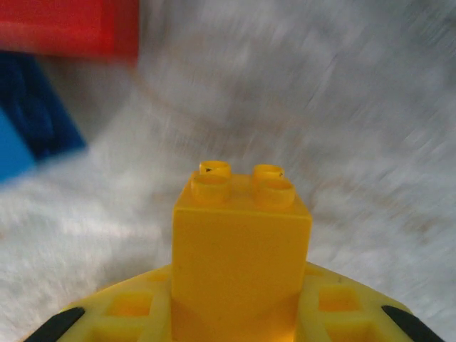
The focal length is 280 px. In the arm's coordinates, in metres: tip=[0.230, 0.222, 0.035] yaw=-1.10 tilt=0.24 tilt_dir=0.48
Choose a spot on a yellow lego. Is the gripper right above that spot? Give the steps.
Yellow lego: pixel (241, 236)
Going straight down, the gripper lands at: (232, 276)
Offset right in the image: about 0.002 m
Offset up in the image: about 0.026 m
Image right, in the arm's axes = (cos(yaw), sin(yaw)) = (cos(-1.10), sin(-1.10)) = (0.454, -0.891)
Image up, in the arm's axes = (-sin(yaw), cos(yaw)) = (0.891, 0.454)
Move = offset right * image right + offset up * image up = 0.002 * (0.454, -0.891) + 0.026 * (0.891, 0.454) = (0.024, 0.010) m
Target = tip + move = (0.230, 0.222) + (0.024, 0.010) = (0.254, 0.232) m
Length of the move = sqrt(0.024^2 + 0.010^2) = 0.026 m
Lined up (within 0.02 m)? 0.026 >= 0.02, so no
